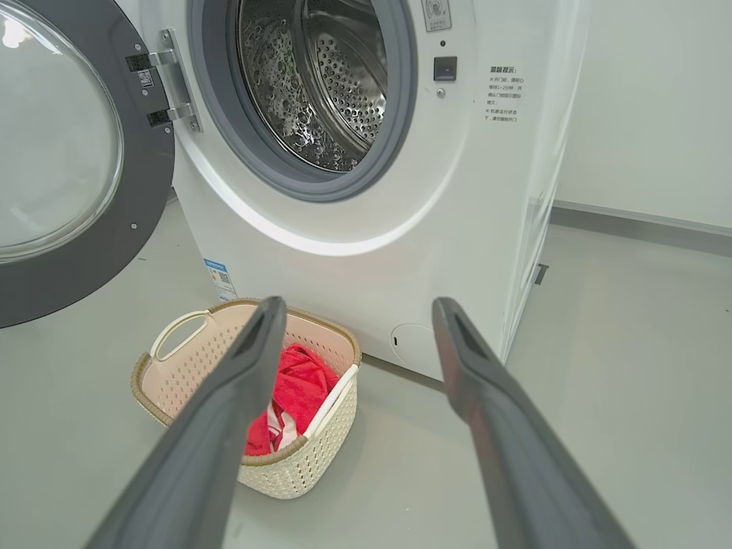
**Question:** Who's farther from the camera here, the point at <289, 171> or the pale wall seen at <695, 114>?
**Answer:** The pale wall seen at <695, 114>.

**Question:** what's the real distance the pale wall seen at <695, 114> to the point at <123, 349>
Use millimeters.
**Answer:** 1252 mm.

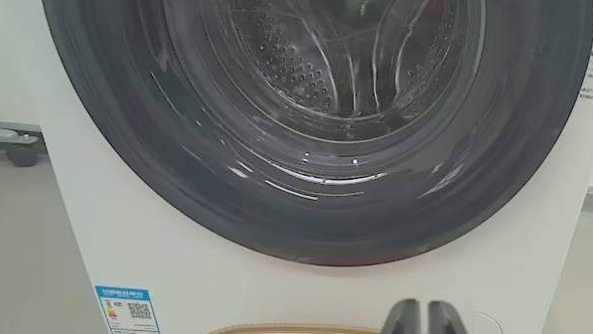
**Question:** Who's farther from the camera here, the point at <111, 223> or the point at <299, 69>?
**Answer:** The point at <111, 223>.

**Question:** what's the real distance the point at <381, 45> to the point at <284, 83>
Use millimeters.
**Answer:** 101 mm.

